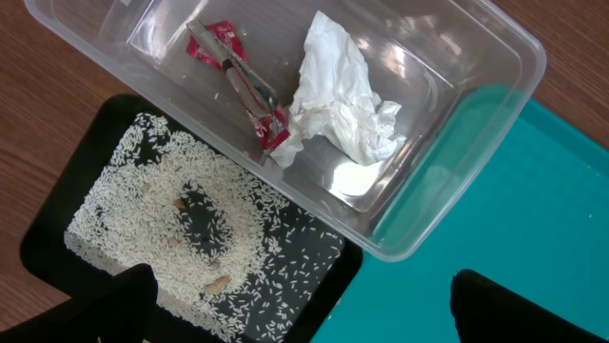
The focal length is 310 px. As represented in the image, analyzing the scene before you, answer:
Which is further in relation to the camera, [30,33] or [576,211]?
[576,211]

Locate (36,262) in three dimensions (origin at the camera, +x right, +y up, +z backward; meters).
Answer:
(-0.250, -0.083, -0.284)

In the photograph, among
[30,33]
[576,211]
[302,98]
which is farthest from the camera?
[576,211]

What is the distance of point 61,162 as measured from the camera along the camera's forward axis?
0.307 m

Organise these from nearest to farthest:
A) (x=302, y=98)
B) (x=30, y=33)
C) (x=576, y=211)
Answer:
(x=302, y=98) < (x=30, y=33) < (x=576, y=211)

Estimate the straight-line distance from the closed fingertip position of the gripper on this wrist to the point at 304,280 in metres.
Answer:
0.239

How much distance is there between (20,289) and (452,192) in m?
0.424

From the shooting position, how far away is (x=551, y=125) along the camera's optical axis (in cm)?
30.6

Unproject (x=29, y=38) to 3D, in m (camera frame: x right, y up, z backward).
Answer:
(-0.269, 0.130, -0.298)

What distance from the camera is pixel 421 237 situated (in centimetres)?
21.6

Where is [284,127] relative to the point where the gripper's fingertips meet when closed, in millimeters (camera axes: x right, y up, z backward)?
(-17, 73, -172)

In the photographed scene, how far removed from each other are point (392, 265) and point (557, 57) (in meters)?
0.272

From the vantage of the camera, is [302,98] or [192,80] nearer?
[302,98]

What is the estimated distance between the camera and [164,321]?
31.8 cm

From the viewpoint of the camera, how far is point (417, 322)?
328mm

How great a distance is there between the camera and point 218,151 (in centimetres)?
30.8

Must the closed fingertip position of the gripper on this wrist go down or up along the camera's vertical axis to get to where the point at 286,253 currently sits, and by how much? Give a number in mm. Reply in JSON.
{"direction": "down", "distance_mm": 50}

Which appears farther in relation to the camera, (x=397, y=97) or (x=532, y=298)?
(x=532, y=298)

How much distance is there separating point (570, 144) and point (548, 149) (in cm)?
2.0

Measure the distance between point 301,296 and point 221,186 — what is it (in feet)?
0.464

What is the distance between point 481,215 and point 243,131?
260 millimetres

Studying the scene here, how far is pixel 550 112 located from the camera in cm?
30.1

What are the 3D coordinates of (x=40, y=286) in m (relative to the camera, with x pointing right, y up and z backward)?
(-0.275, -0.118, -0.317)

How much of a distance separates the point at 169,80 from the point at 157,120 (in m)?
0.041

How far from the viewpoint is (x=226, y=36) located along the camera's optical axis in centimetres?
28.0

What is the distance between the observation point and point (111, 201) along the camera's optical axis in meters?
0.308

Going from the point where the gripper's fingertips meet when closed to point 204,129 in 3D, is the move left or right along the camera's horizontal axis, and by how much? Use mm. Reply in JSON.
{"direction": "left", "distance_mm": 68}
